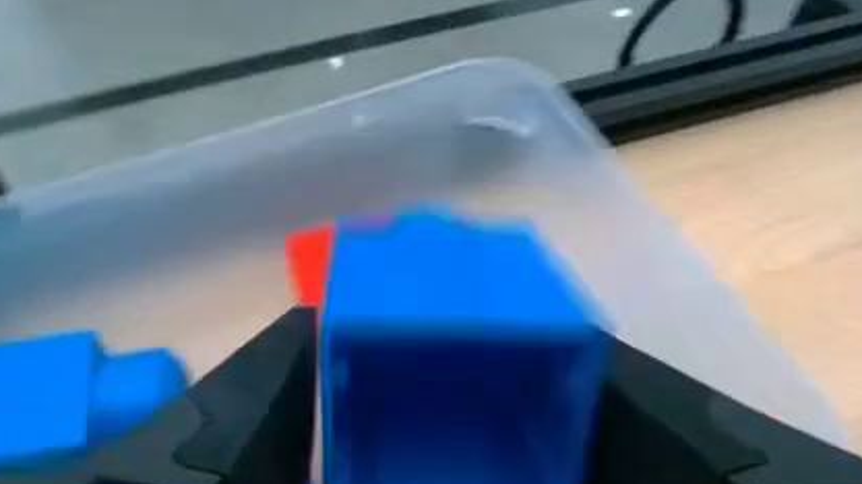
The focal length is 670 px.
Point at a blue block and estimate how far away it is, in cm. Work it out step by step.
Location: (141, 379)
Endpoints: (91, 412), (177, 358)
Apparent size = sqrt((177 - 91)^2 + (412 - 358)^2) = 102 px
Actual size: about 2.2 cm
Depth = focal length * actual size / apparent size = 670 * 2.2 / 102 = 14.5 cm
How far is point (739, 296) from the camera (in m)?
0.204
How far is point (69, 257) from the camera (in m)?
0.173
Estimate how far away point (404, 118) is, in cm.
18.1
